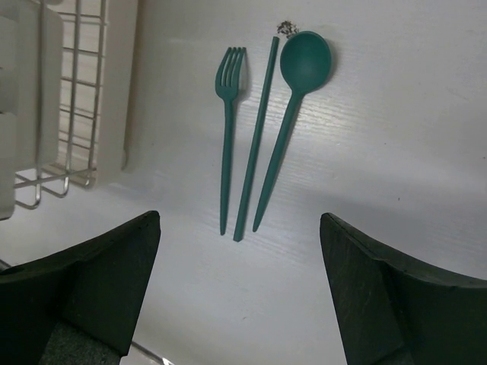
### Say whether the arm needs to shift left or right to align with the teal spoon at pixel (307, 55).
Right.

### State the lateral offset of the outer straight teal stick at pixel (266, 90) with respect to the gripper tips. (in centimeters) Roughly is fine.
Right by 2 centimeters.

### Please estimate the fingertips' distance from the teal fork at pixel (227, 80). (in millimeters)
157 millimeters.

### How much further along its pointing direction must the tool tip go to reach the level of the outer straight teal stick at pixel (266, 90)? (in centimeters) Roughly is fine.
15 centimeters.

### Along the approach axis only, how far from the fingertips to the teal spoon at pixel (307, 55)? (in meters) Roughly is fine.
0.14 meters.

